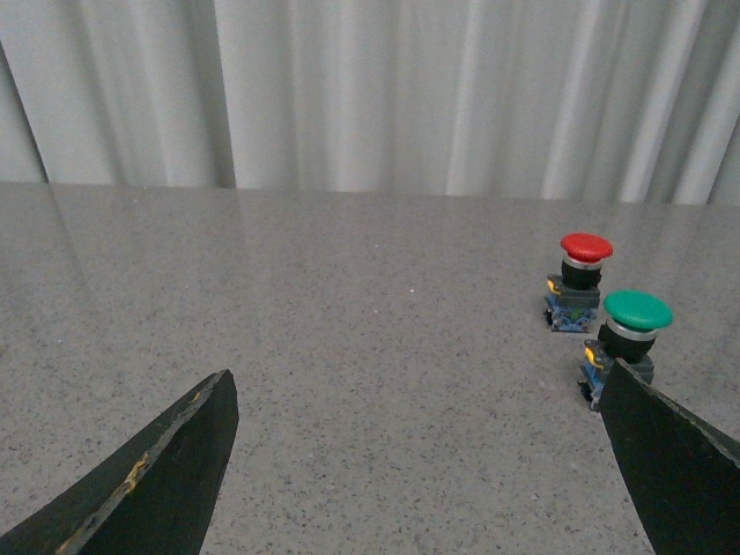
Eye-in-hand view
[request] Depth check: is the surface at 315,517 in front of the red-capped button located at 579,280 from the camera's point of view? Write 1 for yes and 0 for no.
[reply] 1
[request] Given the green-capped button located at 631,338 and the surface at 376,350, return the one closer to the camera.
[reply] green-capped button located at 631,338
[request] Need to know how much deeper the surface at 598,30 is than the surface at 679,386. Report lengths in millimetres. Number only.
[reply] 242
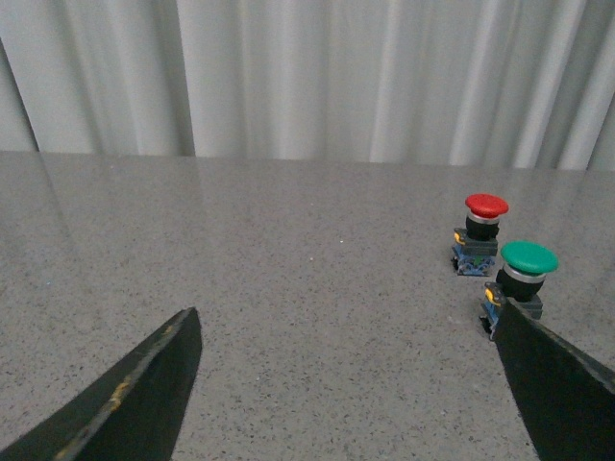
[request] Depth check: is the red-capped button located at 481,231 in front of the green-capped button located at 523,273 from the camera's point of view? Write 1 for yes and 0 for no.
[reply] 0
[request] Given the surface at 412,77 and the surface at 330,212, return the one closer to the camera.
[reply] surface at 330,212
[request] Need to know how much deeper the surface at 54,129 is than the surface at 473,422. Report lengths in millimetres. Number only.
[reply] 453
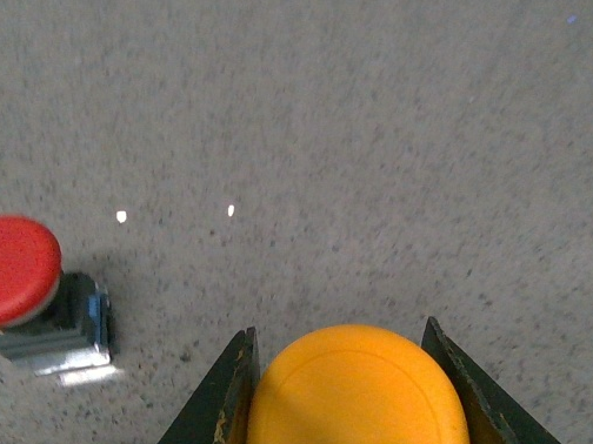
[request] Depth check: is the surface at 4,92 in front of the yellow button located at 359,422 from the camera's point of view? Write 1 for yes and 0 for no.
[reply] 0
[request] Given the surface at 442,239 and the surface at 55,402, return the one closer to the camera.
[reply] surface at 55,402
